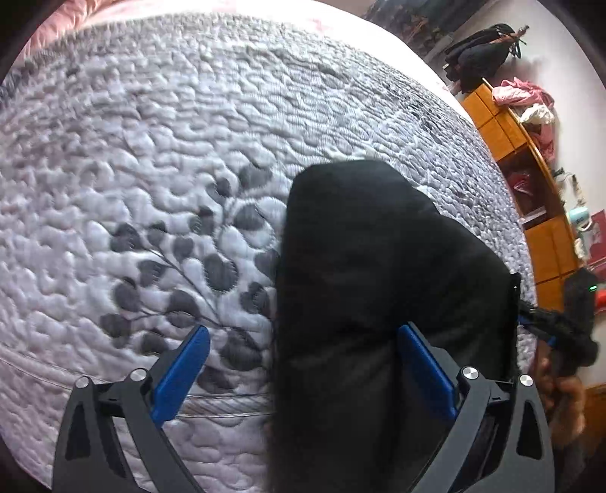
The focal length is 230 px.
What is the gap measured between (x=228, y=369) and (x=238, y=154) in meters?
0.152

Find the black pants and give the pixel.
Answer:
[378,288]

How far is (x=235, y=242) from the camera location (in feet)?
0.472

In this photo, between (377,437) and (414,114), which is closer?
(377,437)

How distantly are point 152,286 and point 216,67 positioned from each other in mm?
242

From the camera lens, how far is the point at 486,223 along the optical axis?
311mm

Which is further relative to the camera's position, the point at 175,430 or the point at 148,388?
the point at 175,430

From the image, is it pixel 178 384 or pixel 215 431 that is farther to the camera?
pixel 215 431

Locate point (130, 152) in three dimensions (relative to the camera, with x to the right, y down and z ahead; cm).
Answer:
(-13.2, -8.1, 12.9)

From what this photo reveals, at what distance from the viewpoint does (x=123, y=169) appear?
0.124 meters

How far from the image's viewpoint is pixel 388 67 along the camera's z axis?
0.379 meters

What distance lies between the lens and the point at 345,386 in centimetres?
11.4

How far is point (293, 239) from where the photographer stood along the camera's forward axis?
0.149m

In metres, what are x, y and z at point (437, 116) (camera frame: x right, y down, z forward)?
(0.296, -0.309, 0.373)

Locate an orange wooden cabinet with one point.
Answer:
(530, 182)

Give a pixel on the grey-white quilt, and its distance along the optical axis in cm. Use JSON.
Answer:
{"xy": [170, 171], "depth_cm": 13.9}

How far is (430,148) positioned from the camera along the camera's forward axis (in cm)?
29.4

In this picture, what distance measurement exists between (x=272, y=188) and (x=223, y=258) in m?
0.064

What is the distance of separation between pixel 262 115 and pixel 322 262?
149 mm

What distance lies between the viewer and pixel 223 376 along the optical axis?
0.122 metres
